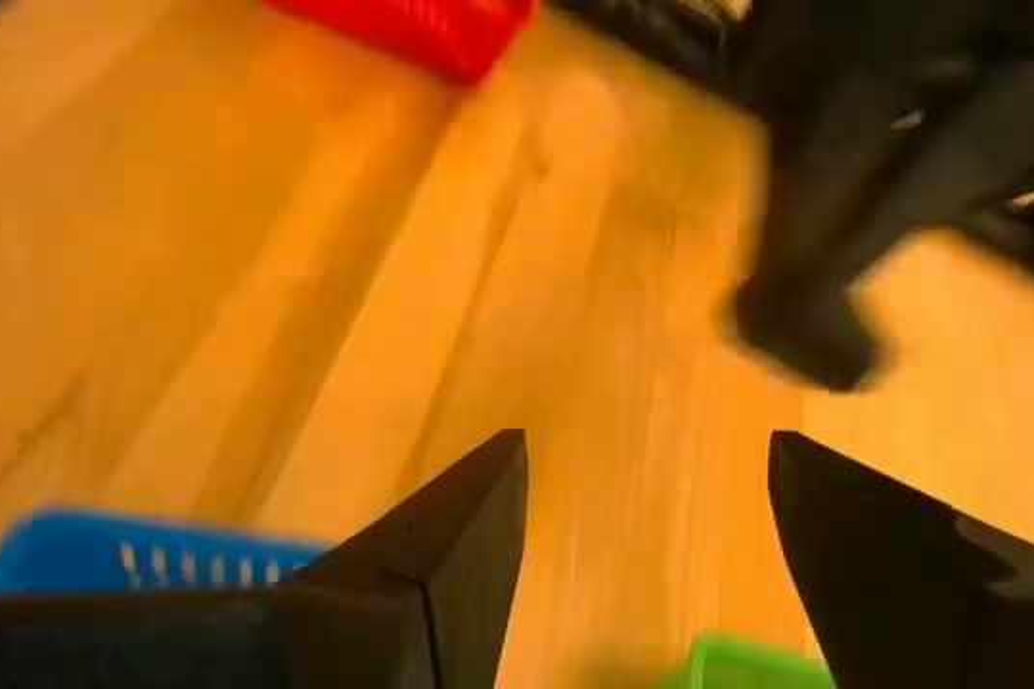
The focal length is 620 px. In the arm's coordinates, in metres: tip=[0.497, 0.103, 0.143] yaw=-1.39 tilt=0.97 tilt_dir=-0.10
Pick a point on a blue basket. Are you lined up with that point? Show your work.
Blue basket: pixel (75, 552)
Where the gripper would land, going straight down: (460, 592)
Offset right in the picture ≈ -0.106 m
Offset up in the picture ≈ -0.006 m (measured parallel to the ground, though from here the point appears above the landing spot)
Picture right, in the arm's axes = (cos(yaw), sin(yaw)) = (cos(-1.39), sin(-1.39)) = (0.180, -0.984)
Picture up, in the arm's axes = (-sin(yaw), cos(yaw)) = (0.984, 0.180)
Move = offset right · picture right + offset up · picture up = -0.106 · (0.180, -0.984) + (-0.006) · (0.984, 0.180) = (-0.025, 0.103) m
Target = tip + move = (0.497, 0.103) + (-0.025, 0.103) = (0.472, 0.206) m
Length of the move = √((-0.025)² + 0.103²) = 0.106 m
Lined up (within 0.02 m)? 0.106 ≥ 0.02, so no
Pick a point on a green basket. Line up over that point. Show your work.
Green basket: pixel (730, 663)
Where the gripper would land, going straight down: (460, 592)
Offset right in the picture ≈ 0.086 m
Offset up in the picture ≈ -0.024 m
Picture right, in the arm's axes = (cos(yaw), sin(yaw)) = (cos(-1.39), sin(-1.39)) = (0.180, -0.984)
Picture up, in the arm's axes = (-sin(yaw), cos(yaw)) = (0.984, 0.180)
Move = offset right · picture right + offset up · picture up = 0.086 · (0.180, -0.984) + (-0.024) · (0.984, 0.180) = (-0.008, -0.089) m
Target = tip + move = (0.497, 0.103) + (-0.008, -0.089) = (0.489, 0.014) m
Length of the move = √((-0.008)² + (-0.089)²) = 0.089 m
Lined up already (within 0.02 m)? 0.089 ≥ 0.02, so no
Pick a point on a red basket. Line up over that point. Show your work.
Red basket: pixel (454, 35)
Where the gripper would land, going straight down: (460, 592)
Offset right in the picture ≈ -0.040 m
Offset up in the picture ≈ 0.271 m
Picture right, in the arm's axes = (cos(yaw), sin(yaw)) = (cos(-1.39), sin(-1.39)) = (0.180, -0.984)
Picture up, in the arm's axes = (-sin(yaw), cos(yaw)) = (0.984, 0.180)
Move = offset right · picture right + offset up · picture up = -0.040 · (0.180, -0.984) + 0.271 · (0.984, 0.180) = (0.259, 0.088) m
Target = tip + move = (0.497, 0.103) + (0.259, 0.088) = (0.756, 0.191) m
Length of the move = √(0.259² + 0.088²) = 0.274 m
Lined up already (within 0.02 m)? 0.274 ≥ 0.02, so no
